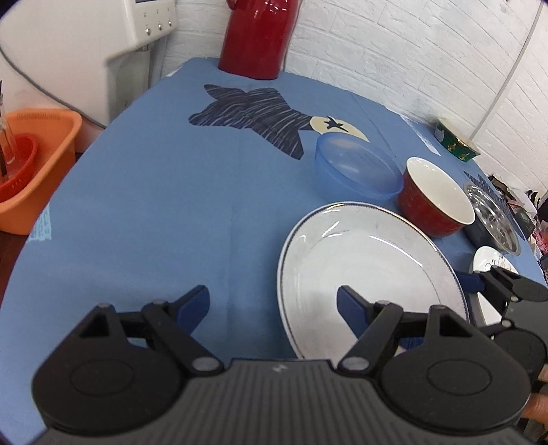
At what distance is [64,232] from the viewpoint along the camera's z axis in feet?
0.484

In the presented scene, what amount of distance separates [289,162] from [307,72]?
420 mm

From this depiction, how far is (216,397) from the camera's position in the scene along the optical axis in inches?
1.83

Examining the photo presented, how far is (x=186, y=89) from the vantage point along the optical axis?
346 millimetres

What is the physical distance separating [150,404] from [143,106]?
356 mm

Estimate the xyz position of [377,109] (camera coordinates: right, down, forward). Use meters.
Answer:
(0.237, -0.297, 0.559)

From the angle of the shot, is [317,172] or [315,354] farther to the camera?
[317,172]

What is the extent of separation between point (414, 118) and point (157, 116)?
2.260ft

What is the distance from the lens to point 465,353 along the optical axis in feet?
0.176

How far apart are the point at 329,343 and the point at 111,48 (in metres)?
0.508

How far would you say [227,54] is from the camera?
42.2 cm

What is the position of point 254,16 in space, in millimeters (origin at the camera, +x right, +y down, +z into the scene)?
(-54, -401, 361)

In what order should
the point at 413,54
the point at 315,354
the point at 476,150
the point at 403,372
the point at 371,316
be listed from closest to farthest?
the point at 403,372 < the point at 371,316 < the point at 315,354 < the point at 413,54 < the point at 476,150

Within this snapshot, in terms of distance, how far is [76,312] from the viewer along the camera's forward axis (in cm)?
11.9

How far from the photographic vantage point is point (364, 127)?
0.435 meters

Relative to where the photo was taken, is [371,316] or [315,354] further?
[315,354]

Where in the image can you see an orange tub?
(45, 154)

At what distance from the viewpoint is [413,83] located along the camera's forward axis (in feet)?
1.819
